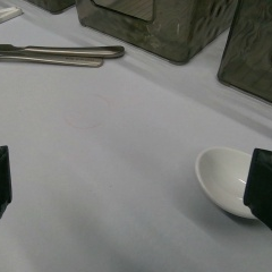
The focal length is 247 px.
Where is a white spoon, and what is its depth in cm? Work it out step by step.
Location: (224, 179)
Endpoints: (221, 148), (227, 211)
Apparent span = √((227 - 221)² + (211 - 148)²) = 63 px
Real span ≈ 3.7 cm
Distance = focal length × real span / apparent span = 247 × 3.7 / 63 = 14.5 cm
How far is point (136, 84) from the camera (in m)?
0.22
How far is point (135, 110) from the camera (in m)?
0.20
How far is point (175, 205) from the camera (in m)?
0.15
